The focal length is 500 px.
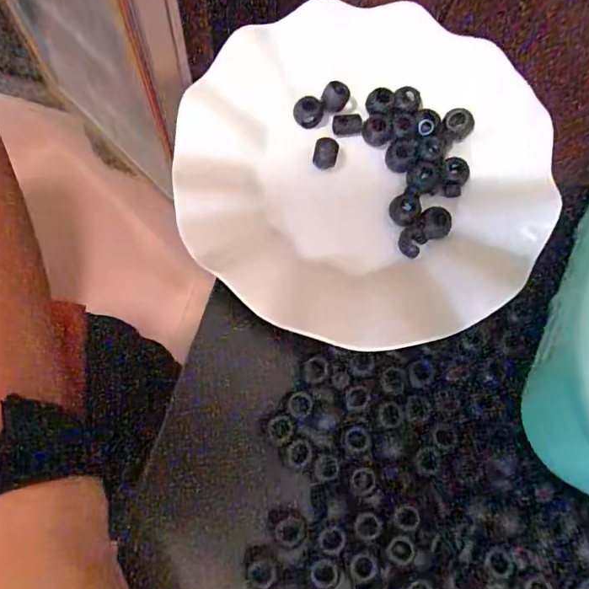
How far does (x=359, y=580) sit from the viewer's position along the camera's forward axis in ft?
0.702

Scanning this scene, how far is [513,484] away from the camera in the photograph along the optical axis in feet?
0.739

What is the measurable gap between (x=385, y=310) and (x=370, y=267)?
26 mm

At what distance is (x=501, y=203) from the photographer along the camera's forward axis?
260mm

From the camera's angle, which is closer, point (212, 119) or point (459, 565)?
point (459, 565)

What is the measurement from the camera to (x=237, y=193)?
258 mm

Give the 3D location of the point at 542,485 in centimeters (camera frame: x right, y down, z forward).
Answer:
(10.7, 8.2, 22.4)

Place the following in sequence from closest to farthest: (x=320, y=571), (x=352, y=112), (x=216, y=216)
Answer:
(x=320, y=571), (x=216, y=216), (x=352, y=112)

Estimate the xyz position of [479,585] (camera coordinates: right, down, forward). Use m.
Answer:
(0.077, 0.121, 0.214)

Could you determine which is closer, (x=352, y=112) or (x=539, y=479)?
(x=539, y=479)

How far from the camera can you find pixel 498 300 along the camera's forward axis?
0.765 feet

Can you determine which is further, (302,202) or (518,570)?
(302,202)

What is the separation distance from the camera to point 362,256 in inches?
10.04

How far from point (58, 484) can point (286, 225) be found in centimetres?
15.5

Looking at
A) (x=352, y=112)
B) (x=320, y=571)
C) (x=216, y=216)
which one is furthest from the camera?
(x=352, y=112)

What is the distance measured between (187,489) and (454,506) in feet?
0.387

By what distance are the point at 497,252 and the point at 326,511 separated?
0.146m

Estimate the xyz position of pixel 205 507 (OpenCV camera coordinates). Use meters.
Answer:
(-0.040, 0.096, 0.226)

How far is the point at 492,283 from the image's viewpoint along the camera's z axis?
24.1cm

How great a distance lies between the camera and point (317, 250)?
256 millimetres

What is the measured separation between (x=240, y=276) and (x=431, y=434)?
11.2 centimetres

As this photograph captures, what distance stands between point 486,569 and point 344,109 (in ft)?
0.746

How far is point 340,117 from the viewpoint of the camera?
0.272 metres
